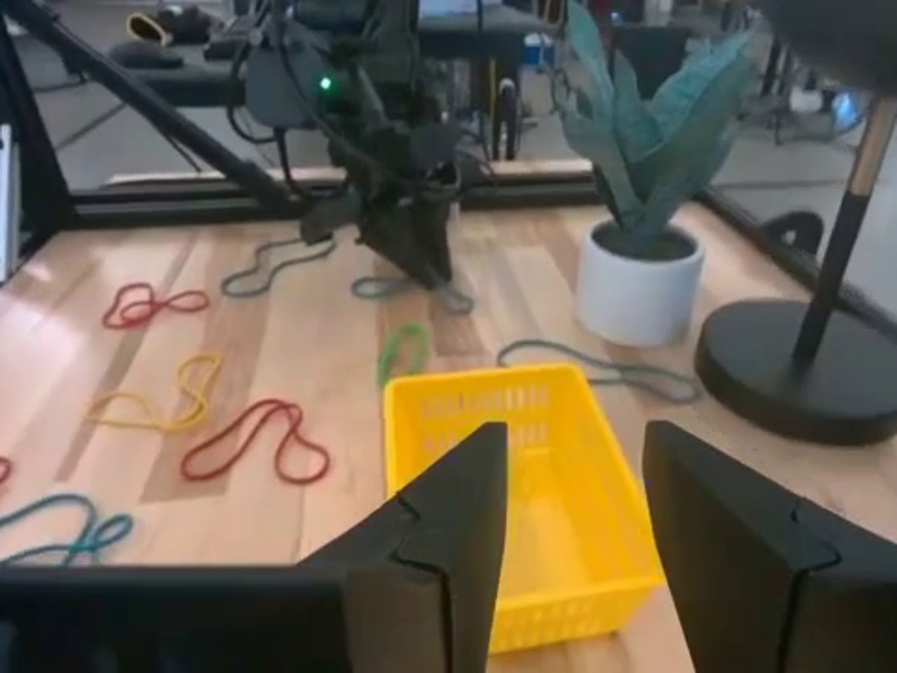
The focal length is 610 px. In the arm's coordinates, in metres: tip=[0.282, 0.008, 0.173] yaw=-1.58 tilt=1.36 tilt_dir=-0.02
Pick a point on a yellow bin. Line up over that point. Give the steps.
Yellow bin: pixel (574, 604)
Spot straight below the gripper: below the image
Gap right in the image ≈ 0.019 m
Gap up in the image ≈ 0.069 m
Image right, in the arm's axes = (cos(yaw), sin(yaw)) = (cos(-1.58), sin(-1.58)) = (-0.009, -1.000)
Image up, in the arm's axes = (-sin(yaw), cos(yaw)) = (1.000, -0.009)
Move = gap right · image right + gap up · image up = 0.019 · (-0.009, -1.000) + 0.069 · (1.000, -0.009) = (0.069, -0.020) m
Target = tip + move = (0.282, 0.008) + (0.069, -0.020) = (0.351, -0.012) m
Length of the move = √(0.069² + (-0.020)²) = 0.072 m
Lined up before moving (within 0.02 m)? 0.072 ≥ 0.02, so no
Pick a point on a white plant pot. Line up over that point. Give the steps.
White plant pot: pixel (636, 296)
Spot straight below the gripper: below the image
Gap right in the image ≈ 0.084 m
Gap up in the image ≈ 0.327 m
Image right, in the arm's axes = (cos(yaw), sin(yaw)) = (cos(-1.58), sin(-1.58)) = (-0.009, -1.000)
Image up, in the arm's axes = (-sin(yaw), cos(yaw)) = (1.000, -0.009)
Move = gap right · image right + gap up · image up = 0.084 · (-0.009, -1.000) + 0.327 · (1.000, -0.009) = (0.326, -0.087) m
Target = tip + move = (0.282, 0.008) + (0.326, -0.087) = (0.608, -0.079) m
Length of the move = √(0.326² + (-0.087)²) = 0.337 m
Lined up before moving (within 0.02 m)? 0.337 ≥ 0.02, so no
